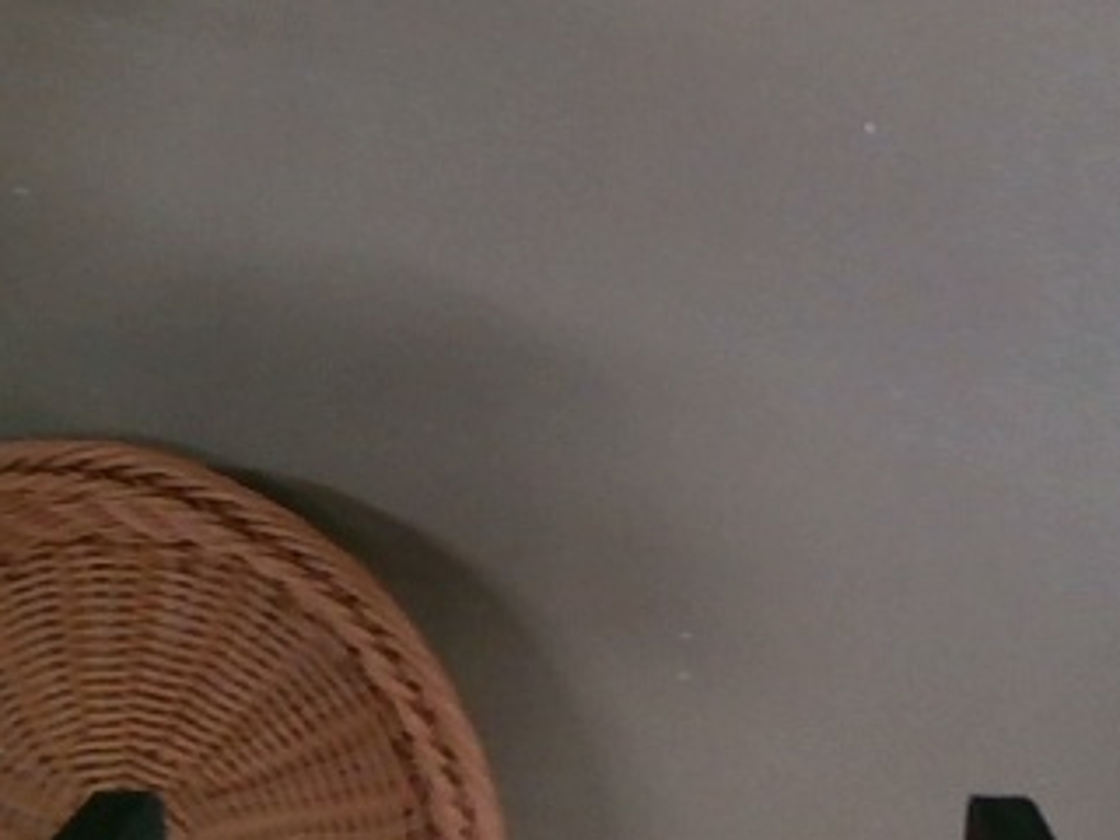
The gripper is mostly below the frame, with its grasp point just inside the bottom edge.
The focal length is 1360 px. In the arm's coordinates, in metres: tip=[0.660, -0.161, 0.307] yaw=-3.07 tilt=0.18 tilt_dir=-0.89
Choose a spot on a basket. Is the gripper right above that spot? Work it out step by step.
Basket: at (26, 628)
Spot straight below the gripper: (729, 510)
Offset right in the image ≈ -0.247 m
Offset up in the image ≈ -0.041 m
Image right, in the arm's axes = (cos(yaw), sin(yaw)) = (cos(-3.07), sin(-3.07)) = (-0.997, -0.072)
Image up, in the arm's axes = (-sin(yaw), cos(yaw)) = (0.072, -0.997)
Move = offset right × image right + offset up × image up = -0.247 × (-0.997, -0.072) + (-0.041) × (0.072, -0.997) = (0.243, 0.059) m
Goal = tip + move = (0.660, -0.161) + (0.243, 0.059) = (0.903, -0.102) m
Distance to move = √(0.243² + 0.059²) = 0.250 m
Lined up (within 0.02 m)? 0.250 ≥ 0.02, so no
